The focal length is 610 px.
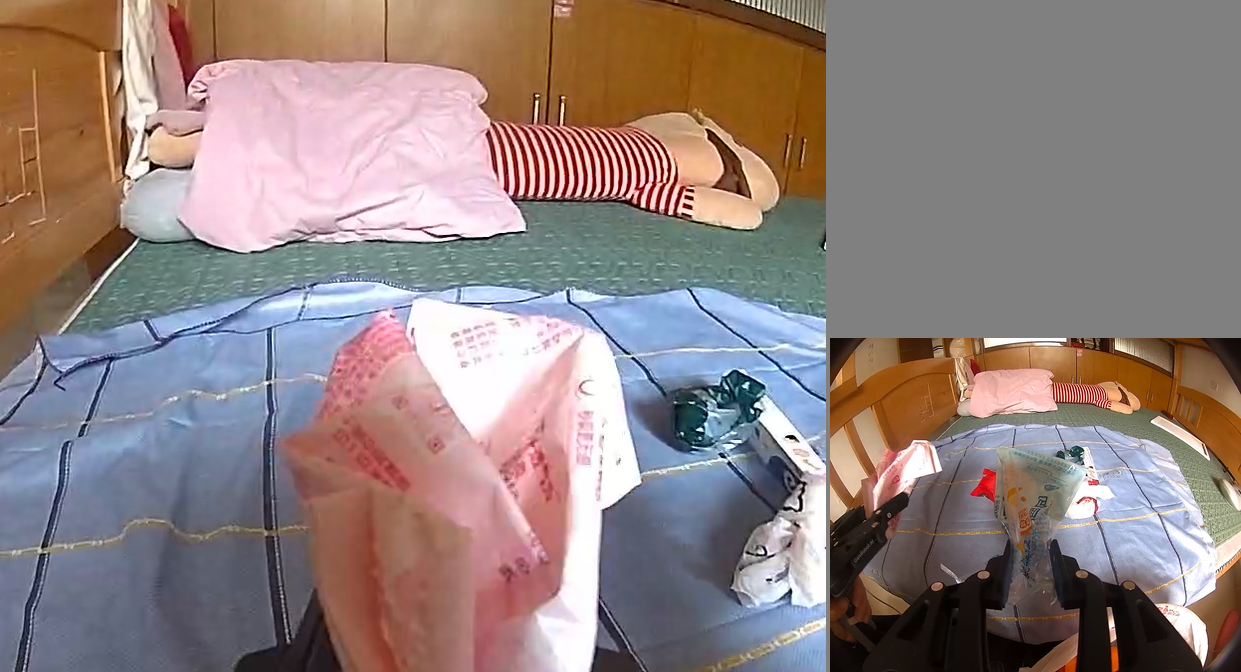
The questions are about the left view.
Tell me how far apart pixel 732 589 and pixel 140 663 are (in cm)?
32.9

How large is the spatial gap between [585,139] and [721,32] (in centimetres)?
68.4

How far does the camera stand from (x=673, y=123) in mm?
1170

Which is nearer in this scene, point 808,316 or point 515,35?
point 808,316

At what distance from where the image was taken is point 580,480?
3.53 inches

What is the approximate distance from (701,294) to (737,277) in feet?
0.568

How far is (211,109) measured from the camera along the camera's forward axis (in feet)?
2.821

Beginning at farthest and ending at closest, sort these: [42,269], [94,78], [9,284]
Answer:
1. [94,78]
2. [42,269]
3. [9,284]

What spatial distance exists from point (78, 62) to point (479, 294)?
2.242 ft

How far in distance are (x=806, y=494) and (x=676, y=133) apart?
104.2 cm

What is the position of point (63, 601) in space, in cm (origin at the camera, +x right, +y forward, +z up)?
(-20.3, 28.4, -14.2)

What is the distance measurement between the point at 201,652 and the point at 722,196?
1152mm

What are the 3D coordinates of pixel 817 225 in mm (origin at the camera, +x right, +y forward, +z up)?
(943, 1205, 309)

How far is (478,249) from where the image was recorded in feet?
2.768

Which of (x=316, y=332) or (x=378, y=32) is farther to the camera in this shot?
(x=378, y=32)

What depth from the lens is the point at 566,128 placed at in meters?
1.157

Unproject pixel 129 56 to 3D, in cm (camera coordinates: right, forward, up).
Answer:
(-49.7, 92.7, 51.9)

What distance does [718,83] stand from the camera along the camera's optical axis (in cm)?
139.3

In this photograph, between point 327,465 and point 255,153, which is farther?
point 255,153

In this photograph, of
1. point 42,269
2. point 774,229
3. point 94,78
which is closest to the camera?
point 42,269

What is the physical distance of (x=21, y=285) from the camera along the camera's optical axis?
2.003ft

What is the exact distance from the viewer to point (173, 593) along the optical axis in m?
0.297

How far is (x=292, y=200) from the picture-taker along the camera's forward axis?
2.737ft
